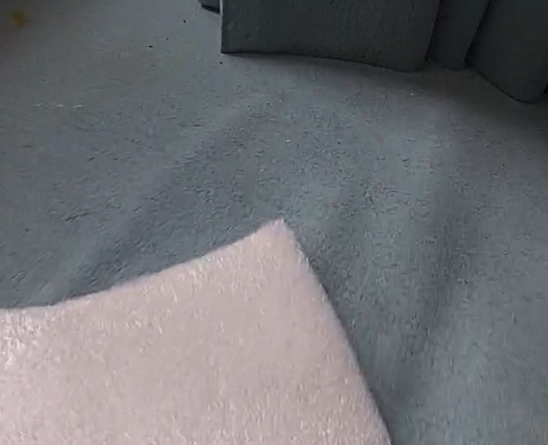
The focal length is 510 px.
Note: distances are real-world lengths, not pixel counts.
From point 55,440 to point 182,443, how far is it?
0.029 m

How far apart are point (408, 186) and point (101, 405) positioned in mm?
134

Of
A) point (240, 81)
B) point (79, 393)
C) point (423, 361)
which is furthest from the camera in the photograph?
point (240, 81)

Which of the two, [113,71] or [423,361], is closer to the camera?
[423,361]

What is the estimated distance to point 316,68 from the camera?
241 millimetres

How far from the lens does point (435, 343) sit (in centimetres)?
14.3

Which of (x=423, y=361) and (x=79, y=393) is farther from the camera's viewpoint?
(x=423, y=361)

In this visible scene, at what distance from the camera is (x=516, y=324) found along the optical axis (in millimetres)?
153

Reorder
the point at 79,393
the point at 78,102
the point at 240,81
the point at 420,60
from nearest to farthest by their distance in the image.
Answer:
the point at 79,393
the point at 78,102
the point at 240,81
the point at 420,60

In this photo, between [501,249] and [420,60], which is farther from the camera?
[420,60]

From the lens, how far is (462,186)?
196mm

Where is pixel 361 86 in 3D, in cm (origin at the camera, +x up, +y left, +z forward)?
(6.4, -4.2, 23.4)

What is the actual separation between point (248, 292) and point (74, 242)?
0.190 feet

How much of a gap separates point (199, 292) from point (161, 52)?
0.149 metres

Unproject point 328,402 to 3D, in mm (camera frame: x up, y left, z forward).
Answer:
(-41, -14, 115)

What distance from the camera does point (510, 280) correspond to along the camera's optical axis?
0.543 feet

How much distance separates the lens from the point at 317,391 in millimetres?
116

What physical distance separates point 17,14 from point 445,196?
9.92 inches

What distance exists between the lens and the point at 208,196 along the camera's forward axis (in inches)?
6.64

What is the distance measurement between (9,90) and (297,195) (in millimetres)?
137

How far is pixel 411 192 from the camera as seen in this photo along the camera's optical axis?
0.186 m

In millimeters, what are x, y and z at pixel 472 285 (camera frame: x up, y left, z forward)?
(-18, -67, 161)

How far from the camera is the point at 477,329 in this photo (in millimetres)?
149
